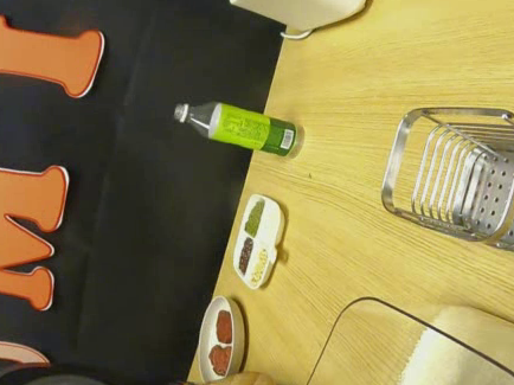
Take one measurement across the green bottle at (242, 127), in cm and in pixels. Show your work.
True size: about 20.5 cm
Edge pixels: (176, 111), (300, 141)
Size in pixels = sqrt((300 - 176)^2 + (141 - 111)^2) = 128 px
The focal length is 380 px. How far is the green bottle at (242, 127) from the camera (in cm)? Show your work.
Distance = focal length * true size / size in pixels = 380 * 20.5 / 128 = 60.9 cm
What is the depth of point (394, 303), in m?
0.341
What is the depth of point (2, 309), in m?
0.826
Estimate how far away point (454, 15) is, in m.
0.286
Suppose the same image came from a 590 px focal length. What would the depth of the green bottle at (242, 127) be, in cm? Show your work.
Distance = focal length * true size / size in pixels = 590 * 20.5 / 128 = 94.5 cm
